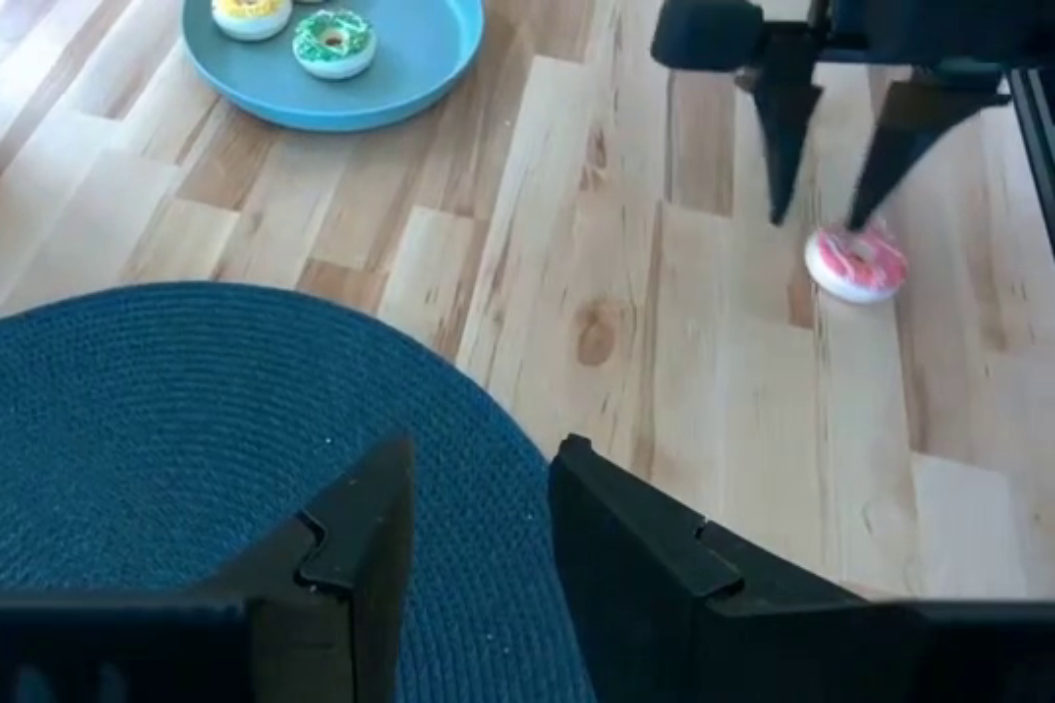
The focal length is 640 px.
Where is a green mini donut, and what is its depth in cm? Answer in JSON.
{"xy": [336, 40], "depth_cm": 39.1}
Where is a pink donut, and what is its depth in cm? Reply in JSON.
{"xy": [855, 262], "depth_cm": 33.6}
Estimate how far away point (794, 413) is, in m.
0.311
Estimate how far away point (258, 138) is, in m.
0.374
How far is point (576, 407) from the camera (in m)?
0.306
